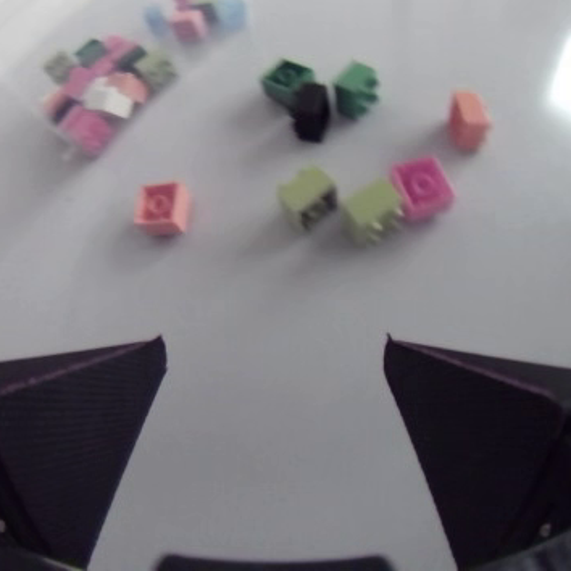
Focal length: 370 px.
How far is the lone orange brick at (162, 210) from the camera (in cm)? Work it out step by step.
Real span ≈ 3.7 cm
Edges: (162, 184), (162, 236)
Apparent span = 236 - 184 = 52 px
Distance = focal length · real span / apparent span = 370 · 3.7 / 52 = 26.3 cm
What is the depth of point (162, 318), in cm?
23.3
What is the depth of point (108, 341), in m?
0.235
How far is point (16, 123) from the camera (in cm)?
38.6
